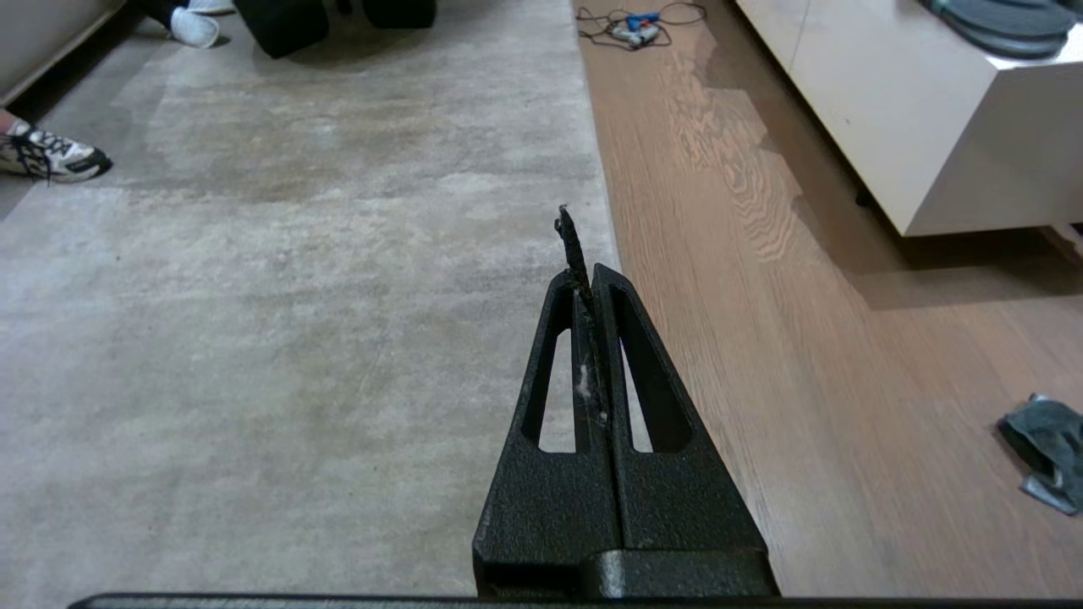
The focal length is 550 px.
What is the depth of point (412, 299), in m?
1.04
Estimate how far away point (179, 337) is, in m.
1.01
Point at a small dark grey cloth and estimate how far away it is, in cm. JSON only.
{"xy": [1039, 428], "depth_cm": 74.6}
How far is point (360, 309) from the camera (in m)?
1.03
